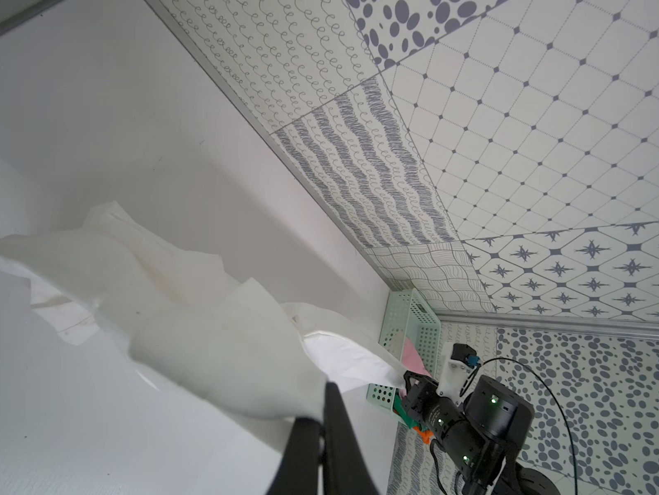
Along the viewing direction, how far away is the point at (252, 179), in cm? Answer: 53.6 cm.
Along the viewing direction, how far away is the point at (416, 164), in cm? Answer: 53.2 cm.
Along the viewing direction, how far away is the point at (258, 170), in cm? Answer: 54.8 cm.
